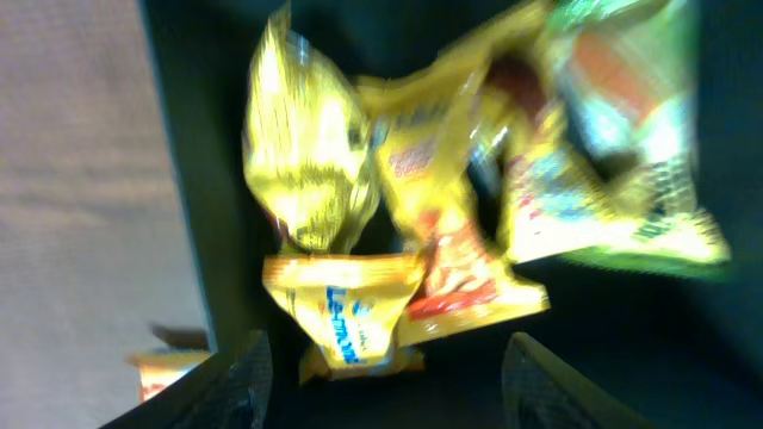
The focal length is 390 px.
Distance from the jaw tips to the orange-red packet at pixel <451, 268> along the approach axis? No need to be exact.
60 millimetres

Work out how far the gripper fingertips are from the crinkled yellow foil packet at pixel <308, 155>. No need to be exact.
100 millimetres

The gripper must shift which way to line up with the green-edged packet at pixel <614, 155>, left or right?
Right

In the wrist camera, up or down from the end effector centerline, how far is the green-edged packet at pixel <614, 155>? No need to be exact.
Up: 20 millimetres

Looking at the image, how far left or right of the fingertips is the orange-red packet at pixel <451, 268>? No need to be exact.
Right: 27 millimetres

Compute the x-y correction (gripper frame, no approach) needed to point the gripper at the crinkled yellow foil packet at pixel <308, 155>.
Left: 33 millimetres; up: 21 millimetres

